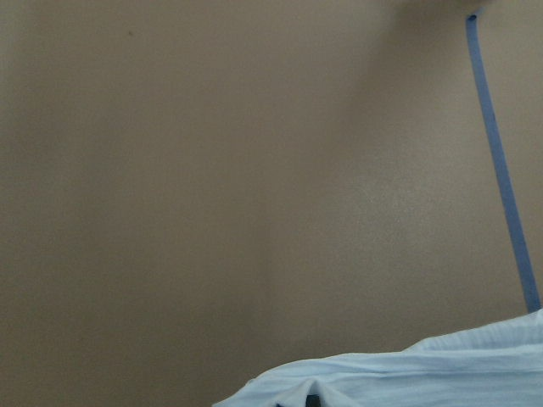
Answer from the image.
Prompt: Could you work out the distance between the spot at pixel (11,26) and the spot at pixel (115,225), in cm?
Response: 18.4 cm

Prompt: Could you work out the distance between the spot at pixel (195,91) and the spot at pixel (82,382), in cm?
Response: 19.7 cm

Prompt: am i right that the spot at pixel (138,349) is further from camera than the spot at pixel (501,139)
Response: No

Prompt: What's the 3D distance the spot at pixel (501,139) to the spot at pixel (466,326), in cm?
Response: 14.8 cm

